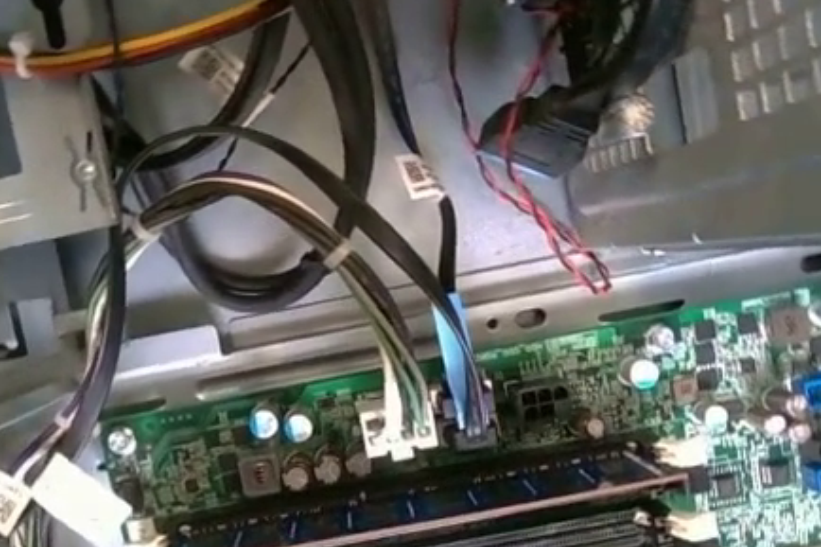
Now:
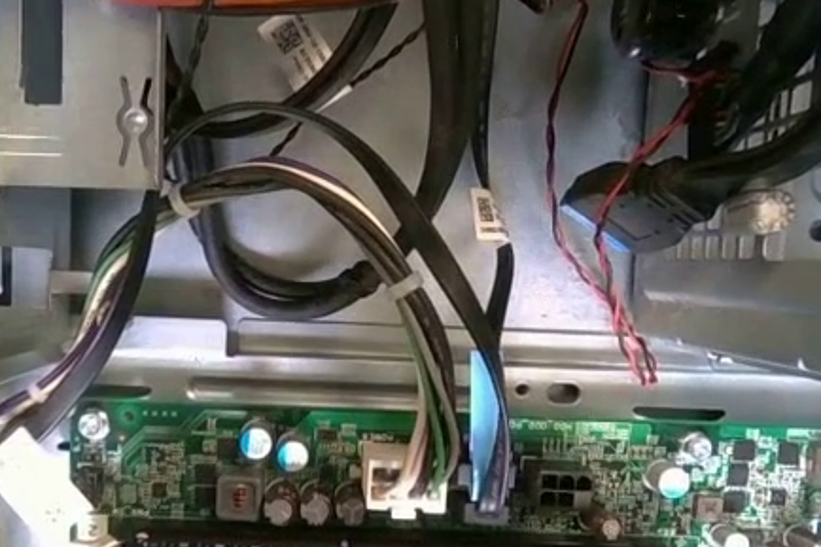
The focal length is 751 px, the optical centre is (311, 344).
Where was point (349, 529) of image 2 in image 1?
[363, 481]
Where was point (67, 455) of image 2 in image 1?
[105, 473]
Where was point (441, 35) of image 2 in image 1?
[320, 35]
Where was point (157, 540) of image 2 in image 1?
[198, 528]
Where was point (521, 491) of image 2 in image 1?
[510, 413]
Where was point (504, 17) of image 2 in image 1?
out of view
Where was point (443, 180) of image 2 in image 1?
[364, 156]
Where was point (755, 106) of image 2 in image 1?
[609, 25]
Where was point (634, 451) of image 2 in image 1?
[604, 354]
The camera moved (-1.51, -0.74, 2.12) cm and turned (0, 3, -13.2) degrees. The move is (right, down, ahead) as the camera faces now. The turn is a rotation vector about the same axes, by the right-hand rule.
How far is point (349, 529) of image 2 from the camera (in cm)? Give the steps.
Match in image 1: (363, 481)
Lens distortion: small
Without the rotation = (363, 481) rotated by (0, -3, 13.2) degrees = (291, 485)
Shift in x = 291 − 349 = -58 px
Pixels from centre = 291 − 311 = -20 px
Depth = (focal length × move right − pixels from centre × move ahead) / shift = (751 × (-1.51) − (-20) × 2.12) / (-58) = (-1134.01 − (-42.4)) / (-58) = -1091.61 / (-58) = 18.8 cm
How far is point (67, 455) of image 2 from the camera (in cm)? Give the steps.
Match in image 1: (105, 473)
Lens distortion: small
Without the rotation = (105, 473) rotated by (0, -3, 13.2) degrees = (38, 419)
Shift in y = 419 − 455 = -36 px
Pixels from centre = 419 − 344 = 75 px
Depth = (focal length × move down − pixels from centre × move ahead) / shift = (751 × (-0.74) − 75 × 2.12) / (-36) = (-555.74 − 159) / (-36) = -714.74 / (-36) = 19.9 cm
